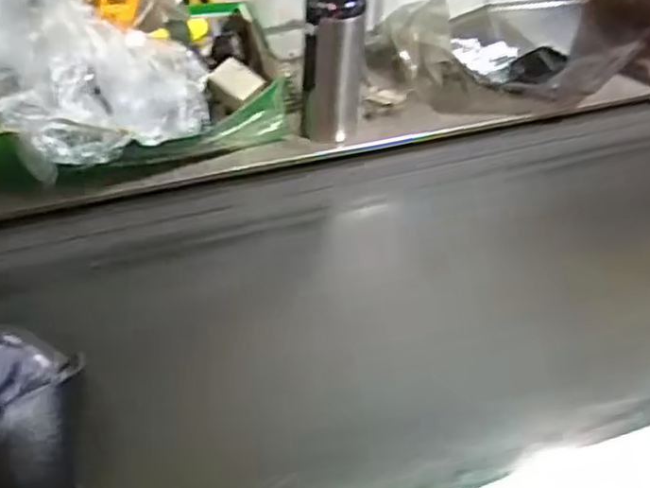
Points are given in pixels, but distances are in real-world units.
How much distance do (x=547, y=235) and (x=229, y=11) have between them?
0.73m

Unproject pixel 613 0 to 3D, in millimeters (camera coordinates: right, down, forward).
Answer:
(462, -390, 1104)

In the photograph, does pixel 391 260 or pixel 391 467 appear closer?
pixel 391 467

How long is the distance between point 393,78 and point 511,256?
0.46 metres

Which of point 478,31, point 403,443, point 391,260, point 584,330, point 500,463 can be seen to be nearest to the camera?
point 500,463

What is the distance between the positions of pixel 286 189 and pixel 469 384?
20.97 inches

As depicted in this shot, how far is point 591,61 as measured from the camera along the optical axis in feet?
3.46

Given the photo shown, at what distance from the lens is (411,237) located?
1.26 metres

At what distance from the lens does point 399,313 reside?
129.1 centimetres

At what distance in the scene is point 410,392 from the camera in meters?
0.75

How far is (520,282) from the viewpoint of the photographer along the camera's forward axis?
1347mm

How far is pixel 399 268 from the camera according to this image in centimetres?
127.0

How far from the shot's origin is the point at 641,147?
1308 millimetres

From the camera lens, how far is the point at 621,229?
1386 mm

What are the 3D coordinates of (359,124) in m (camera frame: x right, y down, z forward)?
(0.049, -0.168, 0.979)

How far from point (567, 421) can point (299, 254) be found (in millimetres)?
611

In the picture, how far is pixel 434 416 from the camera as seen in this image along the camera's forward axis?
73.0cm

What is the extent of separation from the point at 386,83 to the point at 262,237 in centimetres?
33.6

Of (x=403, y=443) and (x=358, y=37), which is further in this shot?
(x=358, y=37)

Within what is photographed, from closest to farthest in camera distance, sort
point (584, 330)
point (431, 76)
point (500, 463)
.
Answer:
point (500, 463)
point (431, 76)
point (584, 330)

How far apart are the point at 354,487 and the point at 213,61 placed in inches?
20.64

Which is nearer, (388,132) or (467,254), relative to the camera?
(388,132)

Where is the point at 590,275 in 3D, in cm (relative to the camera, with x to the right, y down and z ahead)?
(52.7, 6.3, 137.7)
